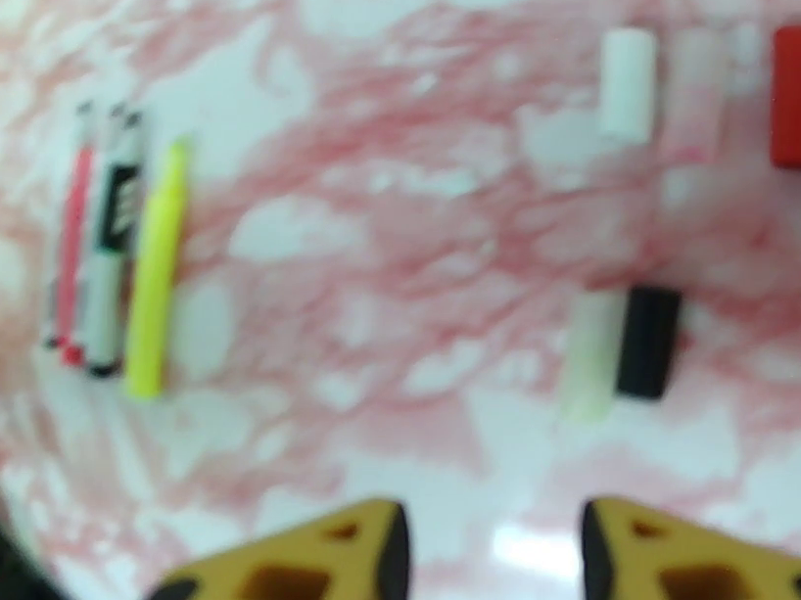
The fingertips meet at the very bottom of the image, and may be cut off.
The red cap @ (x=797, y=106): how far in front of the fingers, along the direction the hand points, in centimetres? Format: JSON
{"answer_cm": 9.4}

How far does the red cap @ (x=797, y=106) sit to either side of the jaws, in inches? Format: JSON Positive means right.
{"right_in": 3.0}

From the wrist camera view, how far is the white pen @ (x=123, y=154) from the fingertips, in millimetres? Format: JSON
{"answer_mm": 272}

